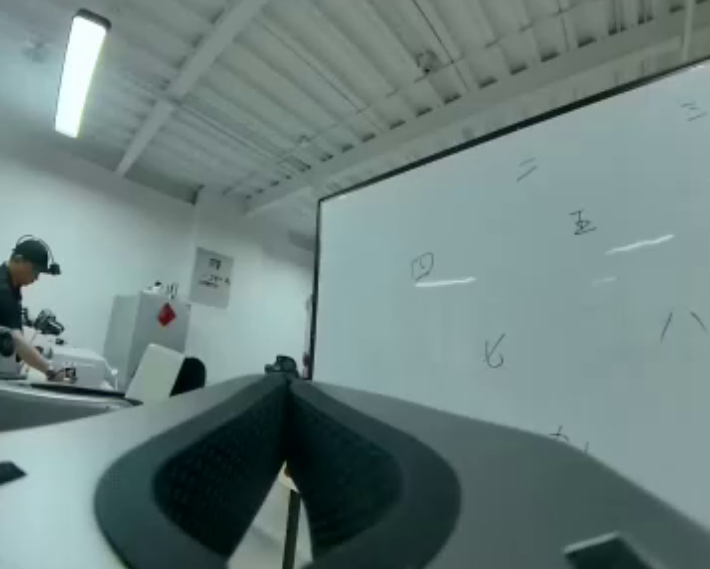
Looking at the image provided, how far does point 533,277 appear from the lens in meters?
0.579

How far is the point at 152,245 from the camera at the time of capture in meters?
2.478

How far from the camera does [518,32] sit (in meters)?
1.339

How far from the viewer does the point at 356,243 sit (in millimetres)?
849

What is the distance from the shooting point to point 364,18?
4.146 ft

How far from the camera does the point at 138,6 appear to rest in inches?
36.78

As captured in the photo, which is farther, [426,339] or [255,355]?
[255,355]

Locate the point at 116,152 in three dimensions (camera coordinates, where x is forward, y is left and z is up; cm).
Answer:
(207.4, 221.7, 119.5)

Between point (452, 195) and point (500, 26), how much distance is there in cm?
151.0

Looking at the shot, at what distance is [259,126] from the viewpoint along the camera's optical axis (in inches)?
80.58

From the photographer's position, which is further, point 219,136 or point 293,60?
point 219,136

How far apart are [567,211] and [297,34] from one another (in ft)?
5.400

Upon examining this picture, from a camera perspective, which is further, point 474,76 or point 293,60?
point 474,76

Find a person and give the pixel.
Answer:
(16, 295)

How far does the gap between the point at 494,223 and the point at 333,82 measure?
1.629 metres

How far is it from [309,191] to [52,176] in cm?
247.8

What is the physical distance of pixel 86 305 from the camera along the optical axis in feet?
6.525

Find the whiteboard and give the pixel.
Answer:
(593, 303)

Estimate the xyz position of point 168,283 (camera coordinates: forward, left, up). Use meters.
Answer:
(2.597, 1.815, -0.040)
